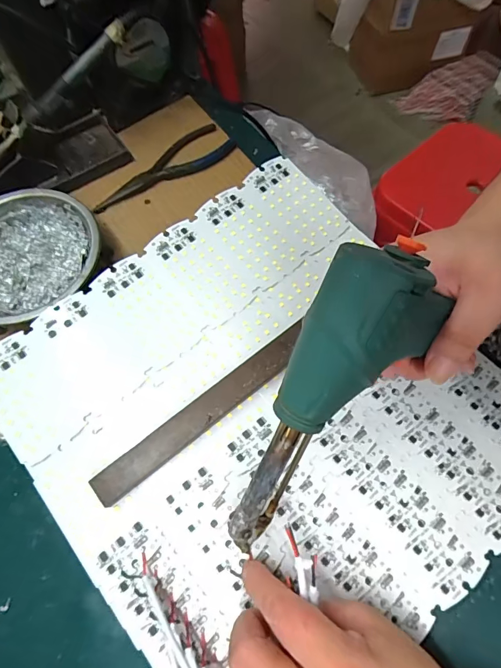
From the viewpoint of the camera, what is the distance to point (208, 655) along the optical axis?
0.230 metres

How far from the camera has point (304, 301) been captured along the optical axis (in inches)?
11.83

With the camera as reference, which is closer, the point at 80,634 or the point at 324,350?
the point at 324,350

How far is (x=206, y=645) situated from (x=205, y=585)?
3.0 centimetres

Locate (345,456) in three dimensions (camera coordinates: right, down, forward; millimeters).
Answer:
(64, 82, 267)

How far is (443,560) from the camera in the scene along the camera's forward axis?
10.08 inches

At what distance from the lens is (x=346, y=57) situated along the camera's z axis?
1.468m

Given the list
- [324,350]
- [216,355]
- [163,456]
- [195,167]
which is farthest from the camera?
[195,167]

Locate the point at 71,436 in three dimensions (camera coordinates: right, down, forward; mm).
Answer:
(-120, 69, 265)

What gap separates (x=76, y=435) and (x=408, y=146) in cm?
161.1

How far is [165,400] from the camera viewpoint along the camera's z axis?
27.3cm

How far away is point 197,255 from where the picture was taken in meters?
0.311

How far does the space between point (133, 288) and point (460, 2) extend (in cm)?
160.2

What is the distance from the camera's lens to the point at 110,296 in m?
0.297

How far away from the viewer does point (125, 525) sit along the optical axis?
0.246 meters

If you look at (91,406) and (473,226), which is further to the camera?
(91,406)

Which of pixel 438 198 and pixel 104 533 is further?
pixel 438 198

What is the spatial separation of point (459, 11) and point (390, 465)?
164.6 cm

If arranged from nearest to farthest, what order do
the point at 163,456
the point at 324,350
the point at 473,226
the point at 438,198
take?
1. the point at 324,350
2. the point at 473,226
3. the point at 163,456
4. the point at 438,198

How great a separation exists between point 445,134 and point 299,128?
33.7 centimetres

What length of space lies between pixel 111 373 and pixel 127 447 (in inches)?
2.08

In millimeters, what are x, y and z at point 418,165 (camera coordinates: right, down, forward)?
(325, -326, 765)

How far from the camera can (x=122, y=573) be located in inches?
9.34
